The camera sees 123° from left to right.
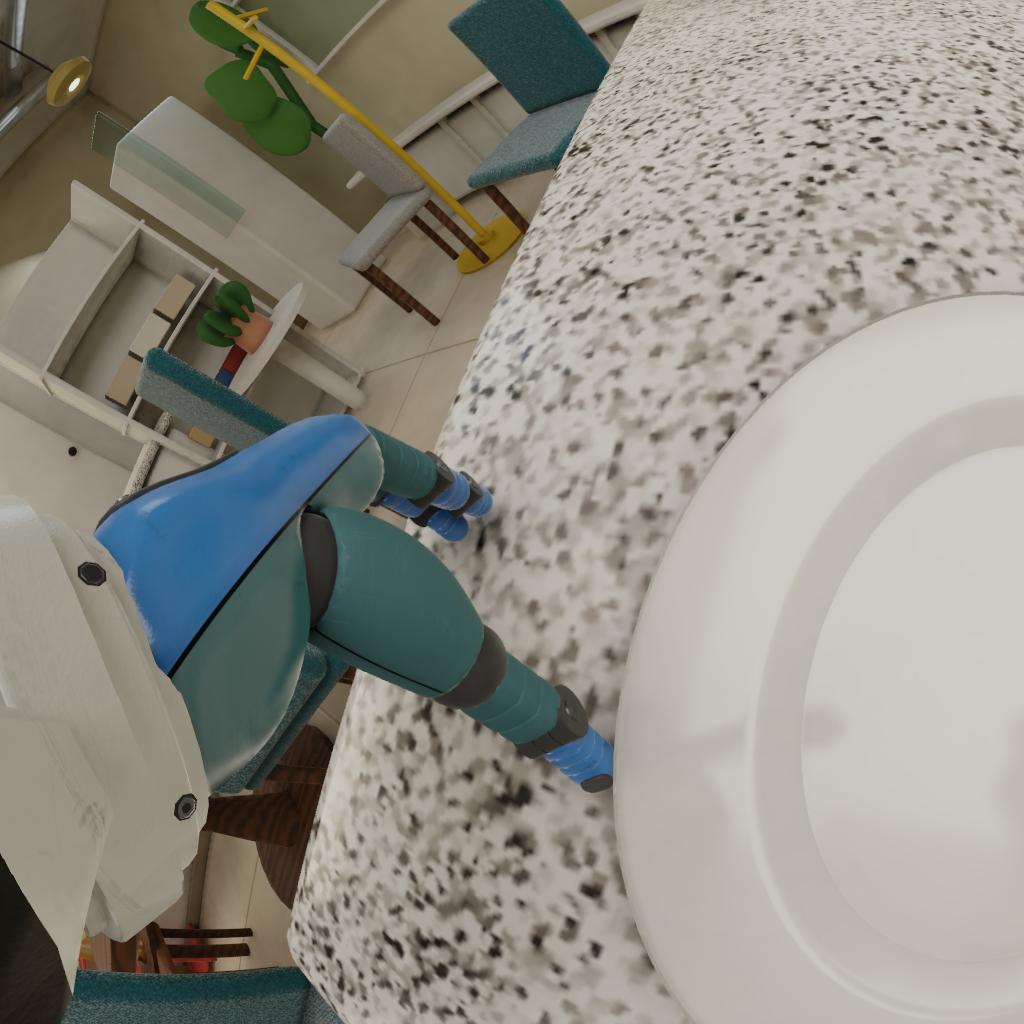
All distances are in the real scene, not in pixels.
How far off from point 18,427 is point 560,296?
10.945 ft

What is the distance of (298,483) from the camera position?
0.279 ft

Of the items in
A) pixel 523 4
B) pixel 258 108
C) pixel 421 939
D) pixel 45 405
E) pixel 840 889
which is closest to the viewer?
pixel 840 889

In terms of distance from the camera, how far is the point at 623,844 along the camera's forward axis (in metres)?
0.112

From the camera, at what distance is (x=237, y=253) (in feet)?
8.183

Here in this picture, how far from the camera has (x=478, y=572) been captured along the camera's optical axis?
0.707ft

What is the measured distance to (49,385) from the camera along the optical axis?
1.266 m

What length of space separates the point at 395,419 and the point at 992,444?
1976 mm

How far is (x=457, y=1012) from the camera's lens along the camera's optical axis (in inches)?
4.79

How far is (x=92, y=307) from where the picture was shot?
1.381 m

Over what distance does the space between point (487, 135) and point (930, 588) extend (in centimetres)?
285.8

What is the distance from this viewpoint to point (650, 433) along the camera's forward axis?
186 millimetres

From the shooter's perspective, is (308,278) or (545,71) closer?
(545,71)

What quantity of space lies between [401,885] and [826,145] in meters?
0.451

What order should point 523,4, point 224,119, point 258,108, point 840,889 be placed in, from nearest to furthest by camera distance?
1. point 840,889
2. point 523,4
3. point 258,108
4. point 224,119

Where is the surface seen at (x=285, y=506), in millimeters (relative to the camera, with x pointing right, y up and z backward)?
(-39, 1, -77)

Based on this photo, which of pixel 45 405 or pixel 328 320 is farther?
pixel 328 320

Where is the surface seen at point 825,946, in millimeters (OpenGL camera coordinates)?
(82, -114, -67)

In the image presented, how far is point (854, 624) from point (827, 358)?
86 mm

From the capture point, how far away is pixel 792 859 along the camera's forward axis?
8.8 centimetres

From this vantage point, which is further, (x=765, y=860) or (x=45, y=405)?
(x=45, y=405)

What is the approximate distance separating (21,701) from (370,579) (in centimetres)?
6.2

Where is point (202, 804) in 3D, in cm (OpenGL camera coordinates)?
(-4.2, -4.0, -4.7)
